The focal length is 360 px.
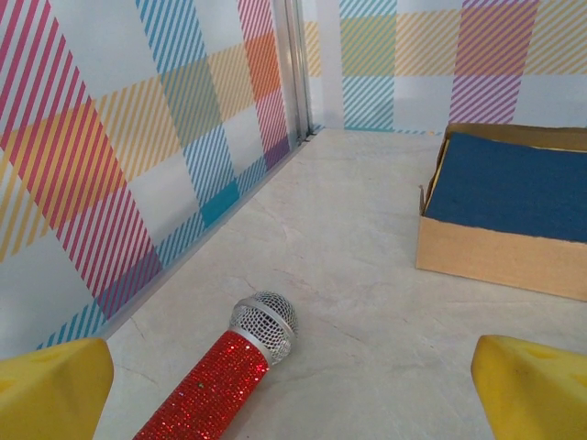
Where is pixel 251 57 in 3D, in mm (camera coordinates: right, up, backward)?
(-55, 245, -535)

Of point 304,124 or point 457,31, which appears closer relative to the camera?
point 457,31

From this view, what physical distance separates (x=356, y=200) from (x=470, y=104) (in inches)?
10.72

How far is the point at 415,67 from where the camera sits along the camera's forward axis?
549mm

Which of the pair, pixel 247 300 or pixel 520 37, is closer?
pixel 247 300

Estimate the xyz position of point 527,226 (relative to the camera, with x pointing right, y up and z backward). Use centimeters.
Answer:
(20.2, -0.5, -30.2)

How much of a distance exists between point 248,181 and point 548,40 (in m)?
0.452

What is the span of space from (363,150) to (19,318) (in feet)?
1.495

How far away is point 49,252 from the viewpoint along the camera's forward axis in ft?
1.040

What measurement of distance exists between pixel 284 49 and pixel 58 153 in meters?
0.414

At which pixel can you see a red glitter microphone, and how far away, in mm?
(225, 379), 217 mm

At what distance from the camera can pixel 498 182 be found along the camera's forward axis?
359 mm

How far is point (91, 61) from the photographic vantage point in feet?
1.057

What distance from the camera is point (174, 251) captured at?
1.510 ft

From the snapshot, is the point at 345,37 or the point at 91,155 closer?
the point at 91,155

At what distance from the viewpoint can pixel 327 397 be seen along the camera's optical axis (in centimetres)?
23.7

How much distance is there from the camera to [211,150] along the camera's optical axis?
1.609ft

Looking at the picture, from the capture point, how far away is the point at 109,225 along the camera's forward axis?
368 millimetres
